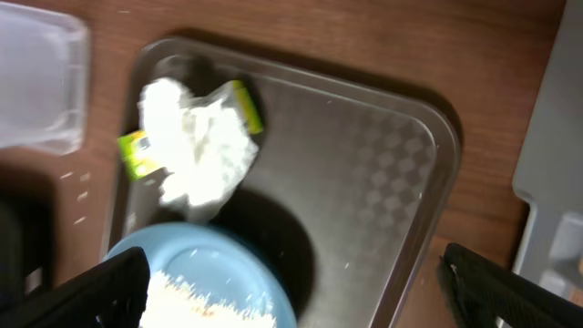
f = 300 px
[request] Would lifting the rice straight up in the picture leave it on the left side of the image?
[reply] Yes
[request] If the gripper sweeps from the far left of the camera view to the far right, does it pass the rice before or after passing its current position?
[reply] Before
